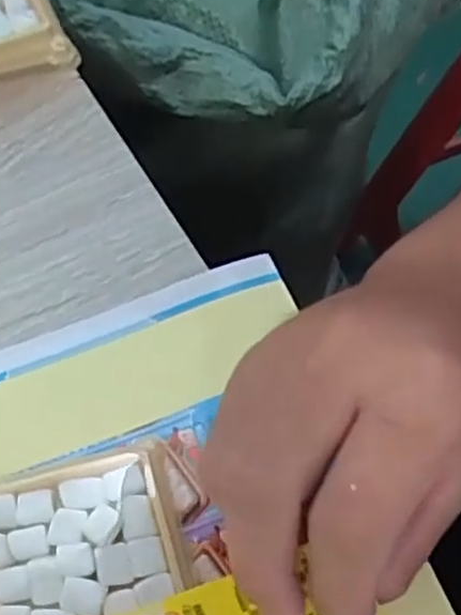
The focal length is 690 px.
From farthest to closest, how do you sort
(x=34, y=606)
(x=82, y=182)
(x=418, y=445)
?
1. (x=82, y=182)
2. (x=34, y=606)
3. (x=418, y=445)

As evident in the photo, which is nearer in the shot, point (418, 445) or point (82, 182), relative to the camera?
point (418, 445)

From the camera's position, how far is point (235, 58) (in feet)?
1.402

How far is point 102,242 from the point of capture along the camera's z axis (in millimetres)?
291

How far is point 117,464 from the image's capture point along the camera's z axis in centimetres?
23.8

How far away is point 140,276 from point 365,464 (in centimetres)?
15.2

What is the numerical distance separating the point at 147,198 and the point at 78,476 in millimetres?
125

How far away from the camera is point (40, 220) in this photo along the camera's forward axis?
29.5 cm

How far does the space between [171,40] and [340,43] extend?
0.312 ft

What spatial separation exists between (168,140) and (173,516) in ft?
0.970

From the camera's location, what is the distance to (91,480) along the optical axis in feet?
0.769

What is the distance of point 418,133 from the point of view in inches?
34.51

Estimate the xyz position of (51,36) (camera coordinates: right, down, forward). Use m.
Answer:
(-0.078, -0.115, 0.312)

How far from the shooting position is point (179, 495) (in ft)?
0.804

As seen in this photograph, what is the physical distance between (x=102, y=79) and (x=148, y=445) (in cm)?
27.0

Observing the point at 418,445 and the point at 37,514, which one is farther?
the point at 37,514

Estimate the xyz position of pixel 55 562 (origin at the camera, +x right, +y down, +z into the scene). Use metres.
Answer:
(-0.060, 0.087, 0.221)

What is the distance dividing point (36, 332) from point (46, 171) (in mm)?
77

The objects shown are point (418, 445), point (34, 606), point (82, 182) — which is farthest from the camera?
point (82, 182)

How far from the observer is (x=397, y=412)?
167 millimetres

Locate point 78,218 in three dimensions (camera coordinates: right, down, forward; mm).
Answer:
(-65, -37, 296)

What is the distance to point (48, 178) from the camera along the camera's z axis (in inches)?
11.99

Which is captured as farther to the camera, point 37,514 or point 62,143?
point 62,143
